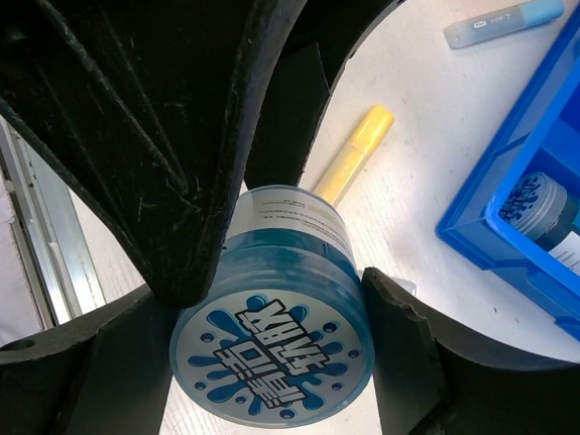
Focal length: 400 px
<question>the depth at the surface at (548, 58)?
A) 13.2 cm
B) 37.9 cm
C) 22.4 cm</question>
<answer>B)</answer>
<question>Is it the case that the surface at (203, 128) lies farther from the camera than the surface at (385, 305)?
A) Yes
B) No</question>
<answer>B)</answer>
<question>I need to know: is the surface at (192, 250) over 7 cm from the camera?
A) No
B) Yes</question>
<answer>B)</answer>
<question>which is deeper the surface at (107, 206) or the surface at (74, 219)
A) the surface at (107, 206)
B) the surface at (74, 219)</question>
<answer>B)</answer>
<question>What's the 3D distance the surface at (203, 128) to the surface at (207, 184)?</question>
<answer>1.3 cm.</answer>
